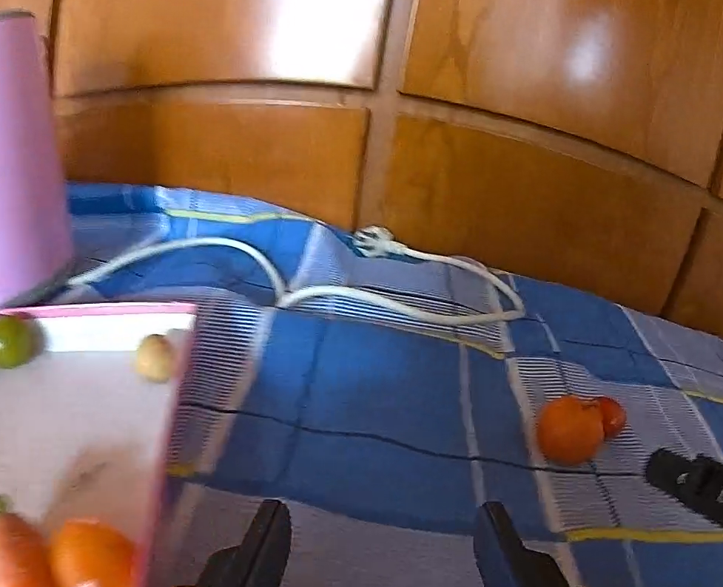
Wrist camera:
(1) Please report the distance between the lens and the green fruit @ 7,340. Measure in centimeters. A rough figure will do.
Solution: It's roughly 21 cm from the lens.
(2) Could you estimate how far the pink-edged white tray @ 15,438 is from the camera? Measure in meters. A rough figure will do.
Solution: 0.18 m or so.
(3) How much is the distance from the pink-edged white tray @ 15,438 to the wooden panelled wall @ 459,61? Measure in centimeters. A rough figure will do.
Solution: About 45 cm.
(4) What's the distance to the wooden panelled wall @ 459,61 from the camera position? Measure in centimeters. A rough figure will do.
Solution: Around 39 cm.
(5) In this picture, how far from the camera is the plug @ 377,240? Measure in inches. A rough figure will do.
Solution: The plug @ 377,240 sits about 18 in away.
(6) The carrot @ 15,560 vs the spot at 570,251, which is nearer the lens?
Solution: Should be the carrot @ 15,560.
